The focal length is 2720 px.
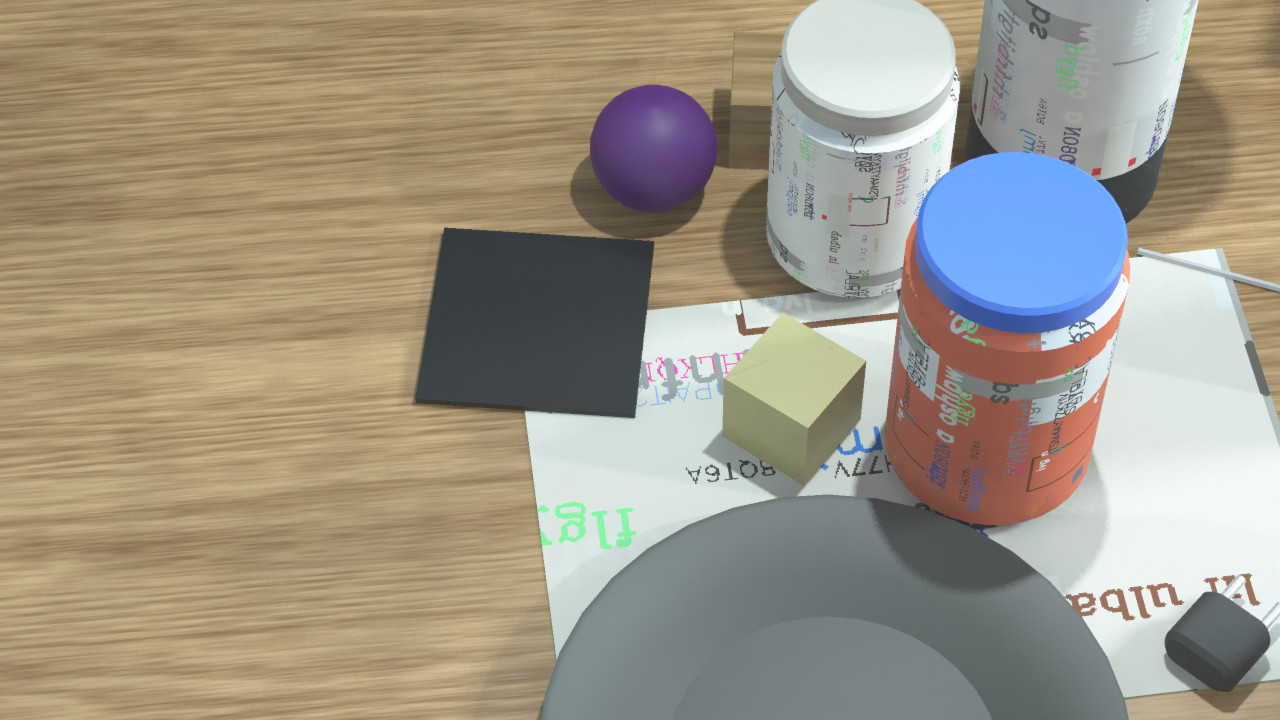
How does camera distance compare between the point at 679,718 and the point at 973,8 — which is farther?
the point at 973,8

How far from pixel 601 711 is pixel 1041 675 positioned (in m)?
0.173

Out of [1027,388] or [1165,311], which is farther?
[1165,311]

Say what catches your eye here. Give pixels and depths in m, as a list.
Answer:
- jar [1005, 336]: 1.019 m
- tile [537, 323]: 1.182 m

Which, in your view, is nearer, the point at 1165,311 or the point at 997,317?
the point at 997,317

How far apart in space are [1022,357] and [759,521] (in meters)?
0.142

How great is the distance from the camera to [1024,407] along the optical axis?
1.048 meters

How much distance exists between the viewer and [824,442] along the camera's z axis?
3.702 feet

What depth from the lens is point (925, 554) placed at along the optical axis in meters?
1.097

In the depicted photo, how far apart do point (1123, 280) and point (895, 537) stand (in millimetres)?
145

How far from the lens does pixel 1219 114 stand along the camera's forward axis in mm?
1255

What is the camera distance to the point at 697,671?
1.078 metres

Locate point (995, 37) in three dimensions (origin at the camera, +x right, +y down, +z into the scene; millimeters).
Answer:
(150, -136, 1147)

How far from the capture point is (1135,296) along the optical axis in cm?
119.2

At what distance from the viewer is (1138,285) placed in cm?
119.6

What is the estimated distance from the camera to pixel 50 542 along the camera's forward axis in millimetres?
1123

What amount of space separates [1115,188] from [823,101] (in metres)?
0.164

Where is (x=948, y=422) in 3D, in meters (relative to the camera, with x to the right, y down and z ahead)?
(0.121, 0.025, 1.069)
